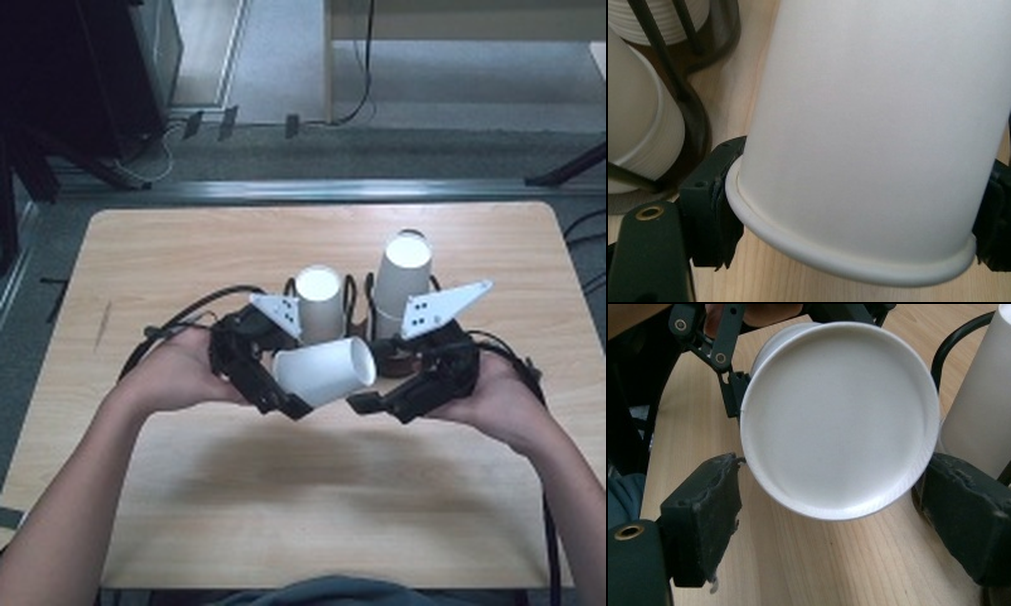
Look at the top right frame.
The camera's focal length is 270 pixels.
Determine whether pixel column 1007, row 72 is positioned at a distance of less than 2 centimetres from the camera. -> no
Determine whether pixel column 724, row 166 is positioned at a distance of less than 4 centimetres from the camera. -> no
Determine whether the cup at column 877, row 113 is positioned at a distance of less than 11 centimetres from the camera. -> yes
Determine whether pixel column 715, row 126 is positioned at a distance of less than 32 centimetres from the camera. -> yes
